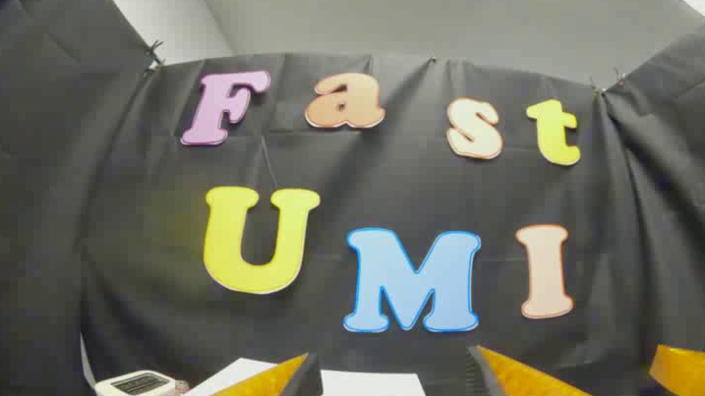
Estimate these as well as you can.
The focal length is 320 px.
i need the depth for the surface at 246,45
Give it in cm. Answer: 241.3 centimetres
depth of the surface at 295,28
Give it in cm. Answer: 220.9 centimetres
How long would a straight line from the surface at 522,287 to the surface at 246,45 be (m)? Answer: 2.873 metres
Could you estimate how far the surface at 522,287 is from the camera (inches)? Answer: 29.5 inches
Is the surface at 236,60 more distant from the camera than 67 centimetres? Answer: yes
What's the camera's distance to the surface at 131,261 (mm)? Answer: 783 millimetres
